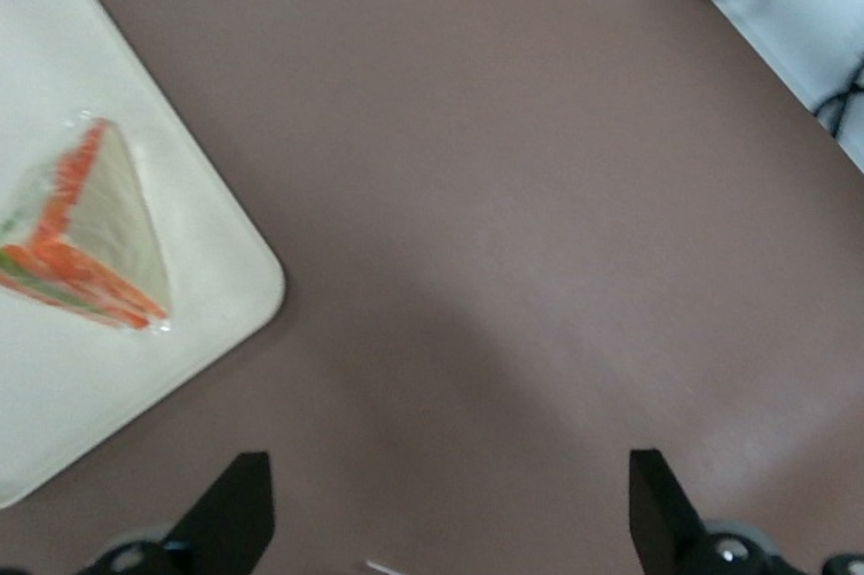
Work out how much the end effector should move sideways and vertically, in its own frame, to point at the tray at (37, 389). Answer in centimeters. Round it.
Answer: Left 31 cm and down 8 cm.
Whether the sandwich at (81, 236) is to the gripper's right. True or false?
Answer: False.
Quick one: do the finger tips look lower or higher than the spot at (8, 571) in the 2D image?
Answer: Higher.
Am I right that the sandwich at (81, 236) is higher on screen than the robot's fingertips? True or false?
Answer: True.
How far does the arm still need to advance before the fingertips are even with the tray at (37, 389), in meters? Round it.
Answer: Approx. 0.26 m.
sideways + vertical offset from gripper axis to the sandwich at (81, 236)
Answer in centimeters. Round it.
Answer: Left 23 cm and up 3 cm.
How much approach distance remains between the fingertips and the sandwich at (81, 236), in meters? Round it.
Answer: Approx. 0.21 m.
